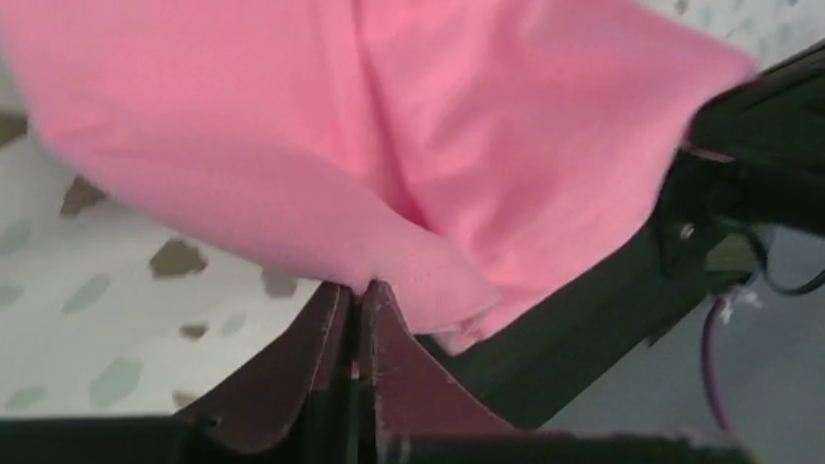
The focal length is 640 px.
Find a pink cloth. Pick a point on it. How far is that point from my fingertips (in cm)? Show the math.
Where the fingertips would meet: pixel (357, 291), depth ≈ 14.8 cm
Pink cloth: pixel (314, 20), depth ≈ 21.7 cm
Ahead = object depth - fingertip depth = 21.7 - 14.8 = 6.9 cm
Right of the fingertips ≈ -1.9 cm
Down from the fingertips ≈ -8.1 cm
Distance = √(ahead² + right² + down²) = √(6.9² + (-1.9)² + (-8.1)²) = 10.8 cm
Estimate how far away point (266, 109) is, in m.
0.210
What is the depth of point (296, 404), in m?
0.077
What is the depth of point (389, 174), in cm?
22.8
